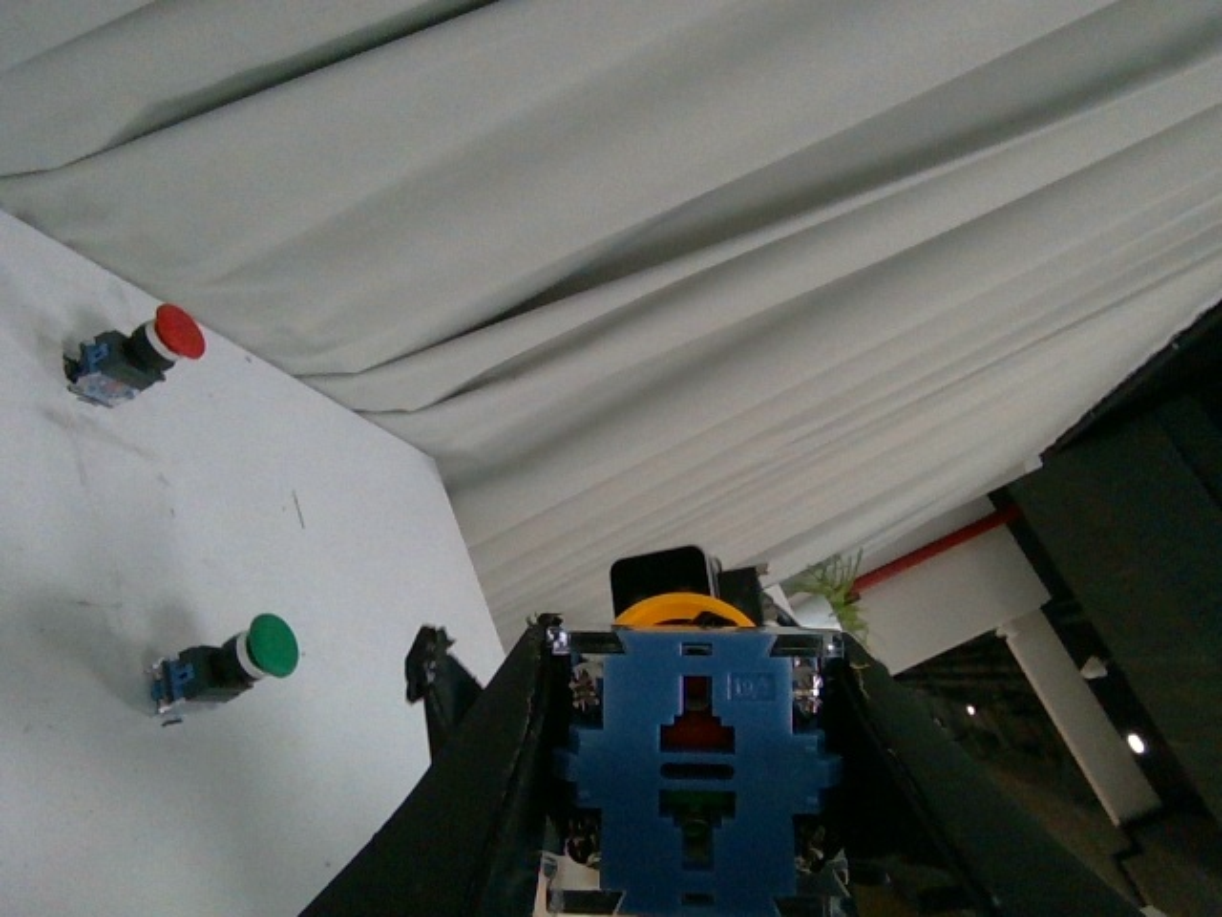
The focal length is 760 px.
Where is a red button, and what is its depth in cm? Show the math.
Position in the image: (136, 354)
Edge pixels: (70, 386), (199, 329)
Size in pixels = sqrt((199 - 70)**2 + (386 - 329)**2) = 141 px
Physical size ~ 8.4 cm
Distance = focal length * physical size / size in pixels = 760 * 8.4 / 141 = 45.3 cm
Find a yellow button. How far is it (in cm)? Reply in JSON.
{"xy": [692, 765], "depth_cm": 8.4}
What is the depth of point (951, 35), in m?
0.619
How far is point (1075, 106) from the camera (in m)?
0.771
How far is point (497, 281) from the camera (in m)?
0.714
